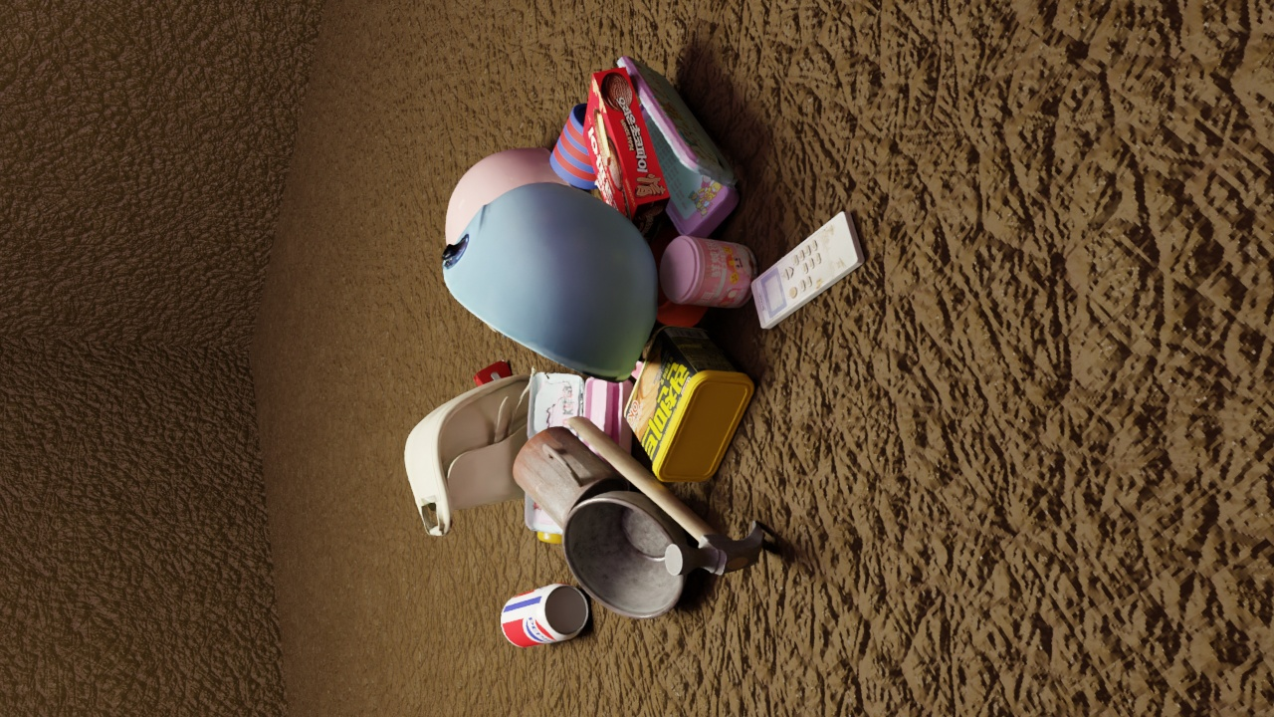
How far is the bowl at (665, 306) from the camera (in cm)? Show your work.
Endpoints: (670, 225), (680, 327)
True size ≈ 11.2 cm
Apparent size = √((680 − 670)² + (327 − 225)²) = 102 px
Focal length ≈ 910 px
Distance = focal length × true size ÷ apparent size = 910 × 11.2 ÷ 102 = 99.9 cm
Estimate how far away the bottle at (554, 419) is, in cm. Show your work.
Endpoints: (568, 385), (541, 541)
True size ≈ 20.5 cm
Apparent size = √((568 − 541)² + (541 − 385)²) = 158 px
Distance = focal length × true size ÷ apparent size = 910 × 20.5 ÷ 158 = 118.1 cm
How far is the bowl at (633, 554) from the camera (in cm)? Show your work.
Endpoints: (628, 490), (628, 617)
True size ≈ 13.6 cm
Apparent size = 617 − 490 = 127 px
Distance = focal length × true size ÷ apparent size = 910 × 13.6 ÷ 127 = 97.4 cm
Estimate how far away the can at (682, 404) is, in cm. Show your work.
Endpoints: (714, 342), (652, 471)
True size ≈ 14.7 cm
Apparent size = √((714 − 652)² + (471 − 342)²) = 143 px
Distance = focal length × true size ÷ apparent size = 910 × 14.7 ÷ 143 = 93.5 cm
